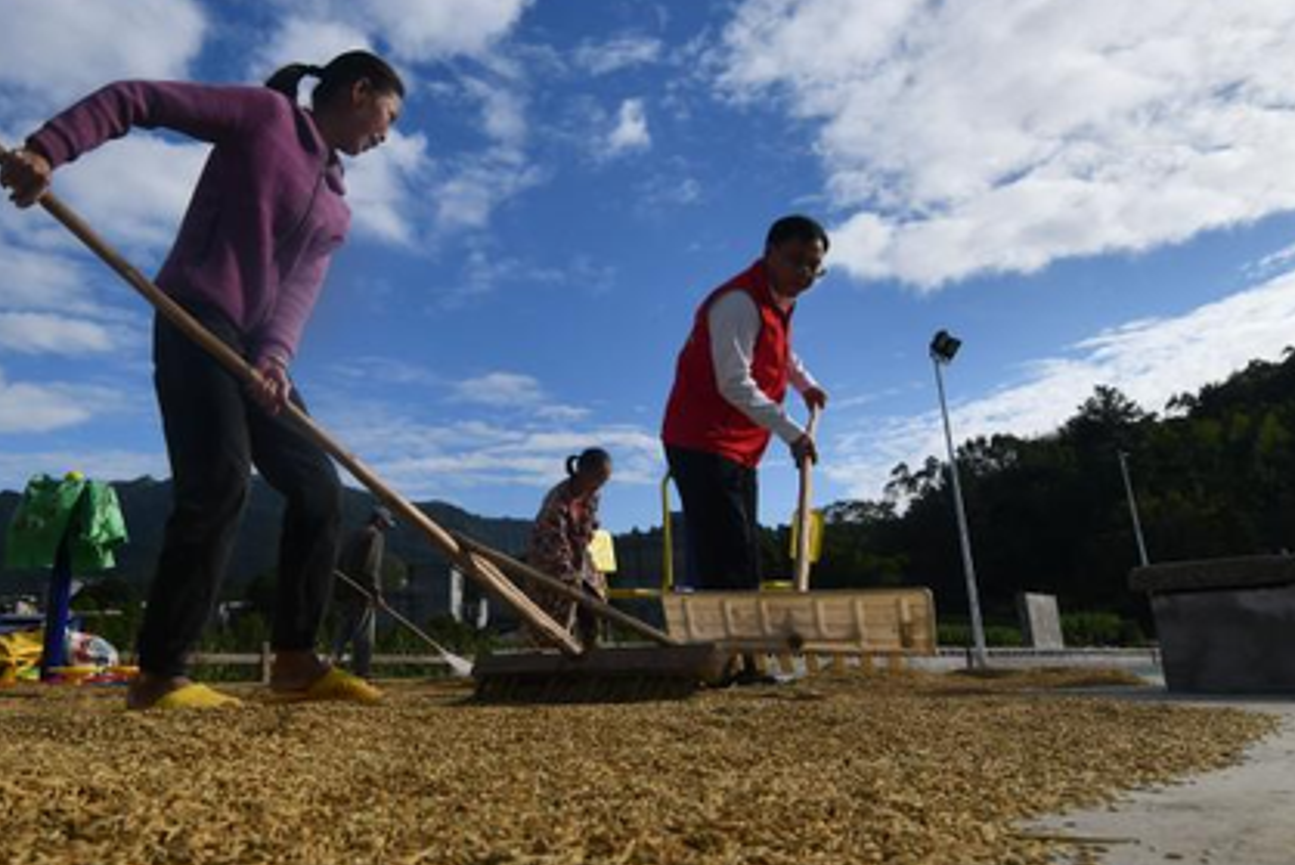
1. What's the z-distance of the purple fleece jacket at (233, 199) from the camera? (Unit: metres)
3.065 metres from the camera.
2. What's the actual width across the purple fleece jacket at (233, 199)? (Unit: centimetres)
roughly 53.8 centimetres
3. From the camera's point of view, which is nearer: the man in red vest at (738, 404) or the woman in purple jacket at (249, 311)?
The nearer one is the woman in purple jacket.
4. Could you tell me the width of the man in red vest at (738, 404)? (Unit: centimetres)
I'd estimate 48.3 centimetres.
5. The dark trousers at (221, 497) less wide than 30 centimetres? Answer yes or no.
no
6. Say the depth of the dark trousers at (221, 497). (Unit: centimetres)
Maybe 281.9 centimetres.
